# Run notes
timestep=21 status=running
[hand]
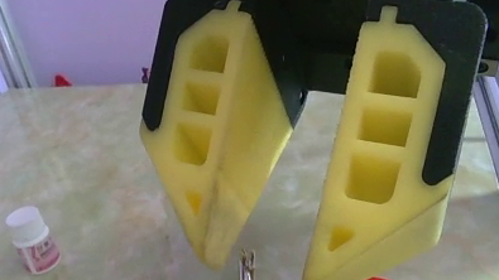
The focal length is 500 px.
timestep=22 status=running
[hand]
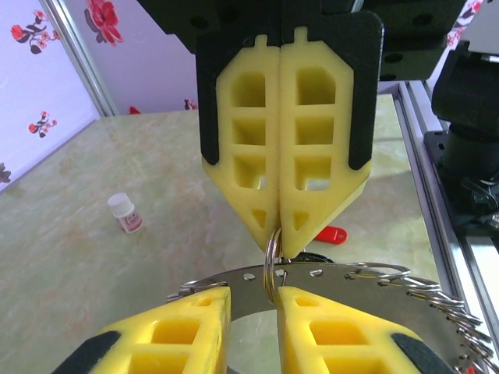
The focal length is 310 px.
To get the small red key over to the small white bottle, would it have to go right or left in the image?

left

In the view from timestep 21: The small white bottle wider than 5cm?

no

